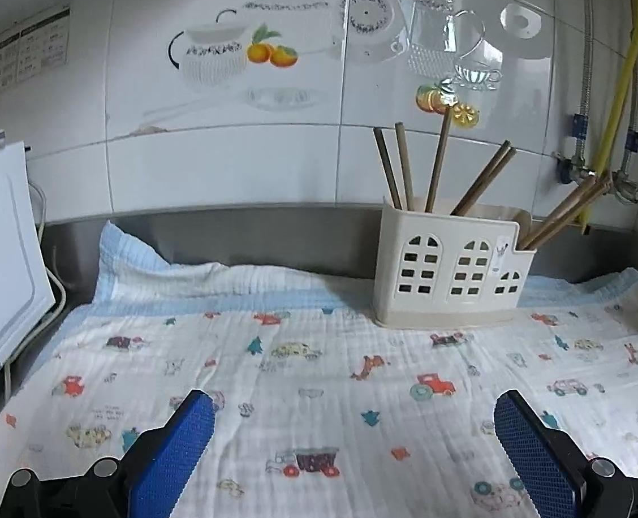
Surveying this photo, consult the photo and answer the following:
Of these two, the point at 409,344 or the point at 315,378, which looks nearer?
the point at 315,378

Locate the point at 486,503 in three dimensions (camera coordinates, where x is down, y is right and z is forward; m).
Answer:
(0.174, 0.118, 0.184)

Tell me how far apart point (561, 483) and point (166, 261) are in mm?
482

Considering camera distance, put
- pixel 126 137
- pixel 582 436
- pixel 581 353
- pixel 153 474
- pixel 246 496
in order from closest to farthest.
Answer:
pixel 153 474 → pixel 246 496 → pixel 582 436 → pixel 581 353 → pixel 126 137

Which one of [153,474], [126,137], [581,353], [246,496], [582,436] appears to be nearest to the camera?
[153,474]

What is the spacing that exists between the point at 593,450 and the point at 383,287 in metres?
0.288

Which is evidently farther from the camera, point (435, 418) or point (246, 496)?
point (435, 418)

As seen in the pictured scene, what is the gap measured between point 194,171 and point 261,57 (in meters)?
0.175

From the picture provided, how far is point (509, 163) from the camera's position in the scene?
18.63 inches

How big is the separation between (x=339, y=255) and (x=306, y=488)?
0.325 meters

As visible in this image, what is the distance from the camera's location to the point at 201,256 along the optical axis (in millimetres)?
470

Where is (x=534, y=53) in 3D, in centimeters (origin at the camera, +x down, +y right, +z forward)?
(-33.6, 32.1, 39.9)

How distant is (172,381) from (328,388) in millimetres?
153

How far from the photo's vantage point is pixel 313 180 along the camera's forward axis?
18.40 inches

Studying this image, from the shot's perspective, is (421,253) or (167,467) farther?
(421,253)

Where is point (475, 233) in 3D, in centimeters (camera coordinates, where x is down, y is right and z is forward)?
(-3.0, 16.6, 34.6)

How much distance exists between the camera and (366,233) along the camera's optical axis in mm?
477

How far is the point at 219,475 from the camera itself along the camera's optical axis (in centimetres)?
21.5

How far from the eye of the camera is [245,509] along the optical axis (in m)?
0.190

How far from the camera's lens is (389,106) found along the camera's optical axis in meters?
0.433

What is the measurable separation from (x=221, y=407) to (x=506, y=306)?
1.169 feet

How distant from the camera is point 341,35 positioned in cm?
39.0

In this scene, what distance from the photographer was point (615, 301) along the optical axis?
44.9 cm
